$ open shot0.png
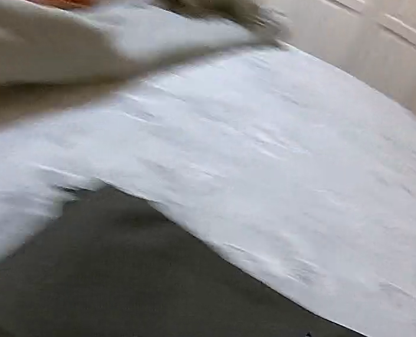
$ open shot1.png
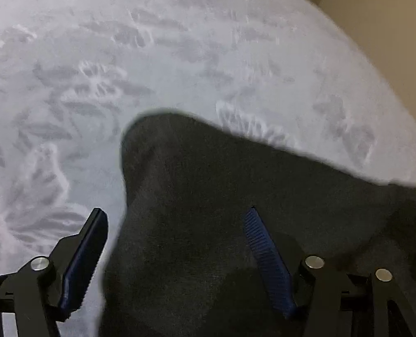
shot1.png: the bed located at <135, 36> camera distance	29 cm
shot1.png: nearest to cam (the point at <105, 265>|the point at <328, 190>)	the point at <105, 265>
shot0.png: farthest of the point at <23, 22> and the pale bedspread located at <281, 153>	the pale bedspread located at <281, 153>
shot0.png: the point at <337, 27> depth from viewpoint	193 cm
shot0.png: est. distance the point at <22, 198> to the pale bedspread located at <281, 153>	36 cm
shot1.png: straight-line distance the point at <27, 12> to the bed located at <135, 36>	20 cm
